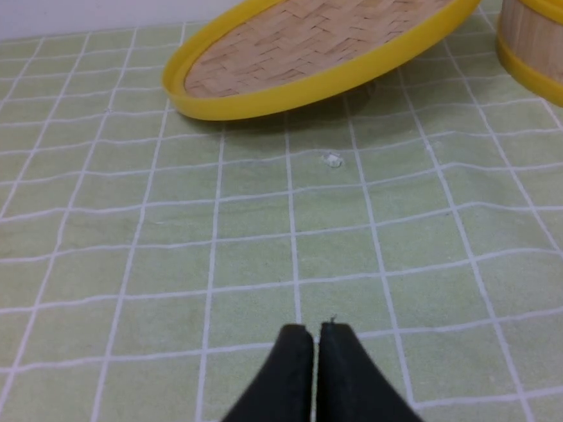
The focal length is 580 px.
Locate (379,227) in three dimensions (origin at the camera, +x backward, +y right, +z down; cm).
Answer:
(-33.9, 5.7, 1.0)

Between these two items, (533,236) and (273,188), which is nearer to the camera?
(533,236)

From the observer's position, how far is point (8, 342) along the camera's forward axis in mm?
304

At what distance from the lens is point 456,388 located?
0.838 feet

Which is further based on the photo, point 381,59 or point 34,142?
point 34,142

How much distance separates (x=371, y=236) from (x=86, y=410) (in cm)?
17.4

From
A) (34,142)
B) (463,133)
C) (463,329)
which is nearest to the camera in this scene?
(463,329)

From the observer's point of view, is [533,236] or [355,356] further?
[533,236]

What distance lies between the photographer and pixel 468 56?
48.5 cm

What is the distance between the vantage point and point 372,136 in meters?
0.410

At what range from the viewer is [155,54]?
54.7cm

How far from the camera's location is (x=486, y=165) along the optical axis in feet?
1.216

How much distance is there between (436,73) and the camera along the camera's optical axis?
468mm

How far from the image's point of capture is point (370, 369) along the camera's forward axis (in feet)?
0.308

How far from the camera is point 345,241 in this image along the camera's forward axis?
0.334 meters

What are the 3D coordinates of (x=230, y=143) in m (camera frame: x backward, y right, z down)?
(-0.424, -0.037, -0.049)

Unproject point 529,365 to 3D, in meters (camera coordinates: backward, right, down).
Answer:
(-0.259, 0.112, 0.070)

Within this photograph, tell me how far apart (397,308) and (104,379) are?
0.485 feet

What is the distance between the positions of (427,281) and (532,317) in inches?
2.13

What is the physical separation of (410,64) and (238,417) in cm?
44.5

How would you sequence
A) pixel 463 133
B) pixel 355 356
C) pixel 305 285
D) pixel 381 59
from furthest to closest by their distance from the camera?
1. pixel 463 133
2. pixel 381 59
3. pixel 305 285
4. pixel 355 356

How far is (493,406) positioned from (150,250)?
205 mm

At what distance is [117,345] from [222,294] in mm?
58
